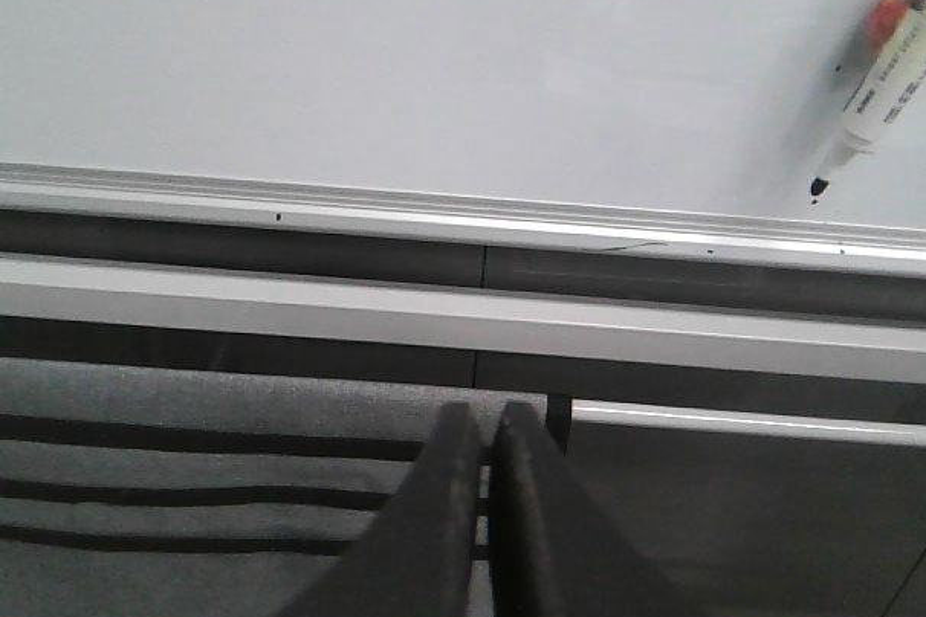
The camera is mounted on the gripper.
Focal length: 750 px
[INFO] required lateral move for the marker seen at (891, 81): Right.
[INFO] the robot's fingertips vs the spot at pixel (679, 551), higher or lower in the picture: Higher.
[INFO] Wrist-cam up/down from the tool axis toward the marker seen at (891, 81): Up.
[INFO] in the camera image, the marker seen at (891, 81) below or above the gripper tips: Above.
